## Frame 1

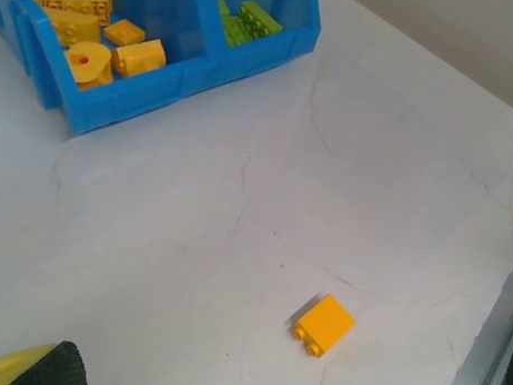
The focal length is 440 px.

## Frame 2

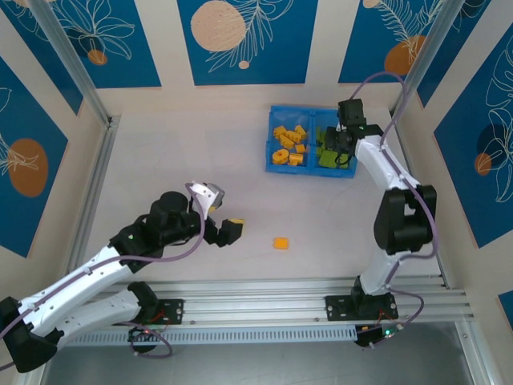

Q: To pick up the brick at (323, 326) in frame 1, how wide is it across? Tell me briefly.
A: That'd be about 4.2 cm.
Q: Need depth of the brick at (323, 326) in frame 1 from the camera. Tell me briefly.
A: It's 33.6 cm away.
